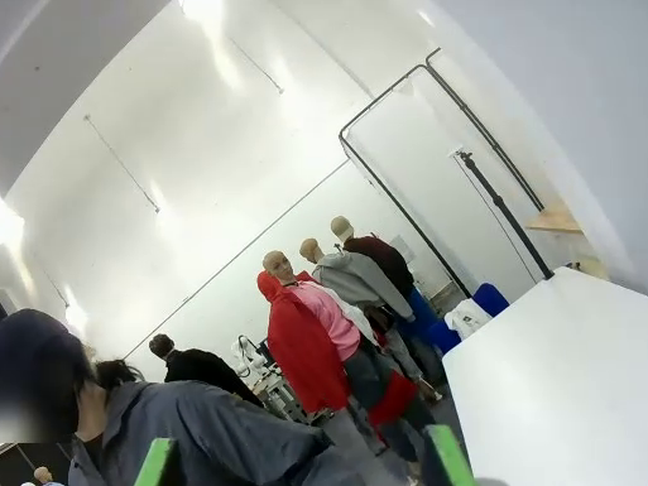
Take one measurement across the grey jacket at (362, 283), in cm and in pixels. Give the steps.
Actual span ~ 79.4 cm
Endpoints: (325, 256), (409, 317)
Span in the image = sqrt((409 - 325)**2 + (317 - 256)**2) = 104 px
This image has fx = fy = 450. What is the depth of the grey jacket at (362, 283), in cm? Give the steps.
Distance from the camera = focal length * actual span / span in the image = 450 * 79.4 / 104 = 343.6 cm
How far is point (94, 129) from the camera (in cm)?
520.0
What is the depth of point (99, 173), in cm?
530.6
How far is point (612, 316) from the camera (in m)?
0.938
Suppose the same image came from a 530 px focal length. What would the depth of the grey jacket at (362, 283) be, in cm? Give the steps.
Distance from the camera = focal length * actual span / span in the image = 530 * 79.4 / 104 = 404.6 cm
